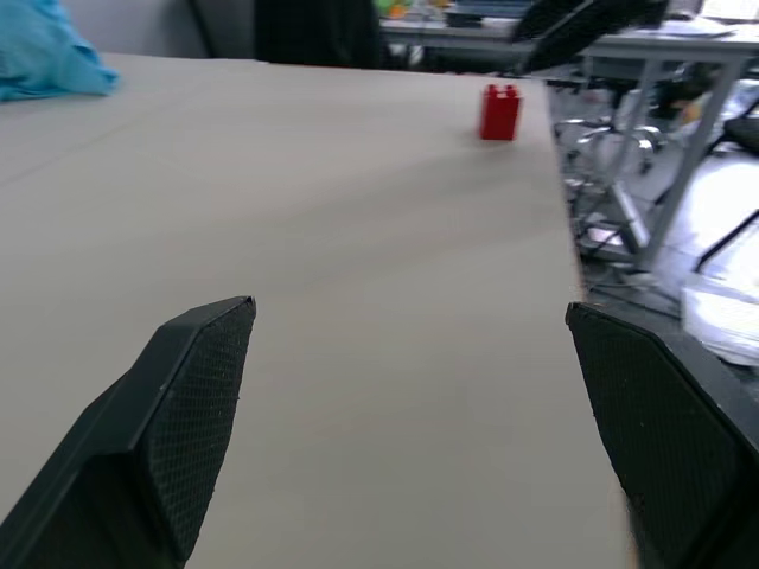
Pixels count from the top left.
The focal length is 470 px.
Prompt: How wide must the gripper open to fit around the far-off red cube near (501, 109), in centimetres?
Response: 3.6 cm

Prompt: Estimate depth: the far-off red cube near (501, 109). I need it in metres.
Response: 0.432 m

